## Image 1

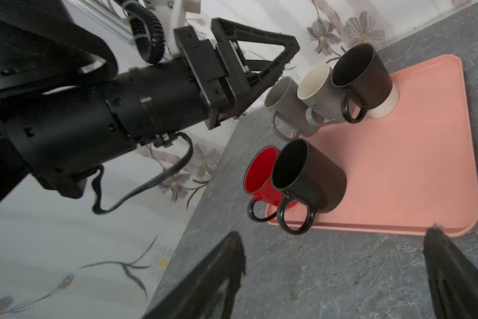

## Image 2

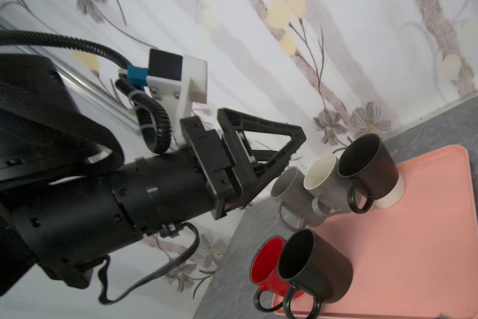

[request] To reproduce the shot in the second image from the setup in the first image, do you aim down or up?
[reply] up
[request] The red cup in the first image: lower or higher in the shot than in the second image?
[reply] higher
